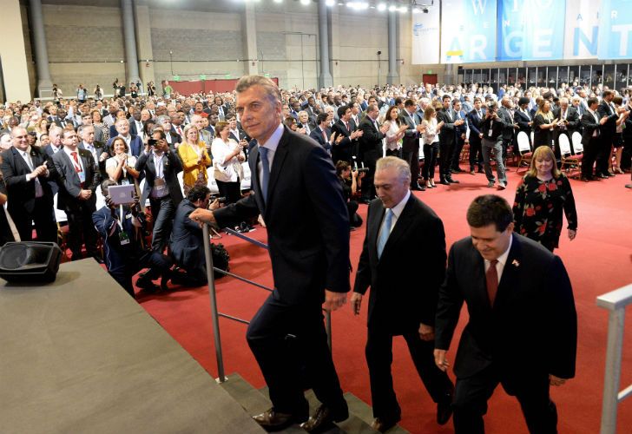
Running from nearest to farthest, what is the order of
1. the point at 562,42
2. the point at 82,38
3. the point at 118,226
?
the point at 118,226, the point at 562,42, the point at 82,38

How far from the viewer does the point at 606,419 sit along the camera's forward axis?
1508 millimetres

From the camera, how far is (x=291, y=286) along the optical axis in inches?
93.7

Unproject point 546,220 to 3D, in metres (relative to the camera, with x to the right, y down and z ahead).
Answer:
(1.96, 0.03, 4.45)

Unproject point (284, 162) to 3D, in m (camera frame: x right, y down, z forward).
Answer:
(-0.14, -0.24, 2.32)

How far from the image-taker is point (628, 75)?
950 inches

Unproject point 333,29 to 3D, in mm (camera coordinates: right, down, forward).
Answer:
(1156, -12208, 33875)

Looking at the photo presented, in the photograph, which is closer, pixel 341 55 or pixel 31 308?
pixel 31 308

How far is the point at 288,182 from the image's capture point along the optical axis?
230 centimetres

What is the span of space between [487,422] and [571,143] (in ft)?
31.2

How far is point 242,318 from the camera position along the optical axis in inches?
192

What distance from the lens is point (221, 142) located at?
7.51 metres

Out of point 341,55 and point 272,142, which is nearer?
point 272,142

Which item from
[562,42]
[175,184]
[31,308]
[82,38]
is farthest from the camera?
[82,38]

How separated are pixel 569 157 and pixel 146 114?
8.95 metres

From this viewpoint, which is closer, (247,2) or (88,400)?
(88,400)

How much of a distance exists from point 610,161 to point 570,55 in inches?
513

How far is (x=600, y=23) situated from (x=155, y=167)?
20311mm

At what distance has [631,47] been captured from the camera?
1900 cm

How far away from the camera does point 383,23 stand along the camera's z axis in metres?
36.3

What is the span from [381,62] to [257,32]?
31.7ft

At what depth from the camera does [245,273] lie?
241 inches

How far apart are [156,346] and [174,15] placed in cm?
2957
